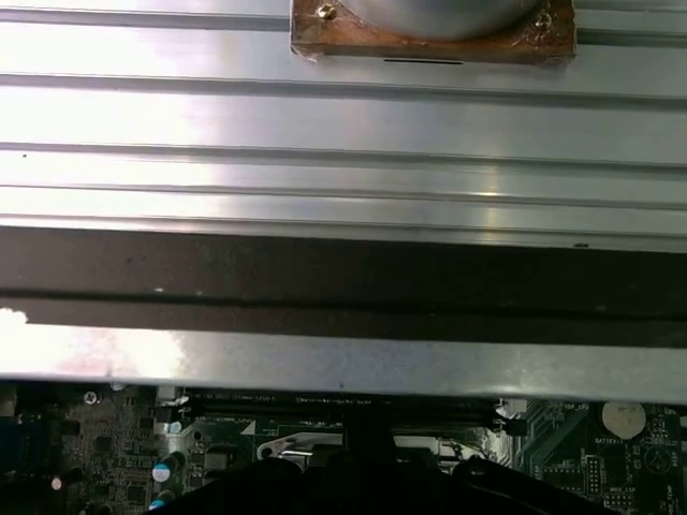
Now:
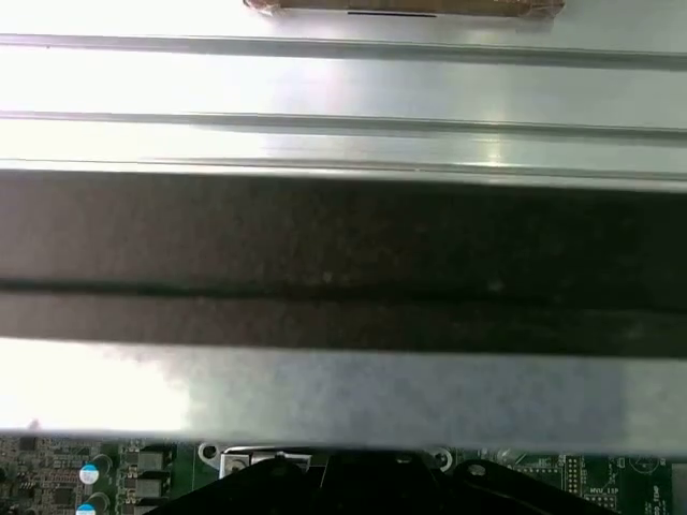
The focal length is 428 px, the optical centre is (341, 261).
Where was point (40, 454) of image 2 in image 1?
[114, 455]
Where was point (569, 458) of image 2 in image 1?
[590, 460]
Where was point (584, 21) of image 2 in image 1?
[592, 69]
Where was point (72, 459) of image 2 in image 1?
[142, 460]
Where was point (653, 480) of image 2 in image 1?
[666, 480]
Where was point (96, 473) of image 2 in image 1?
[167, 472]
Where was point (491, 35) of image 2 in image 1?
[510, 81]
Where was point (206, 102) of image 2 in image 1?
[257, 138]
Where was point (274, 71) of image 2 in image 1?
[317, 111]
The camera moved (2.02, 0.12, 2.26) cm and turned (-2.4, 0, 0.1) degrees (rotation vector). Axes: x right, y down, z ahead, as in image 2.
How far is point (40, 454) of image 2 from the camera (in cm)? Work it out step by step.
In image 1: (114, 455)
Lens distortion: small
Corrected for the turn = (114, 455) rotated by (2.4, 0, -0.1) degrees = (118, 434)
Disparity in x = 118 - 40 = 78 px
Pixels from centre = 118 - 341 = -223 px
Depth = (focal length * move right - pixels from centre * move ahead) / disparity = (428 * 2.02 - (-223) * 2.26) / 78 = (864.56 - (-503.98)) / 78 = 1368.54 / 78 = 17.5 cm
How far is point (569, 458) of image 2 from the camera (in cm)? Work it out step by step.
In image 1: (590, 460)
Lens distortion: small
Corrected for the turn = (590, 460) rotated by (2.4, 0, -0.1) degrees = (586, 438)
Disparity in y = 438 - 458 = -20 px
Pixels from centre = 438 - 261 = 177 px
Depth = (focal length * move down - pixels from centre * move ahead) / disparity = (428 * 0.12 - 177 * 2.26) / (-20) = (51.36 - 400.02) / (-20) = -348.66 / (-20) = 17.4 cm
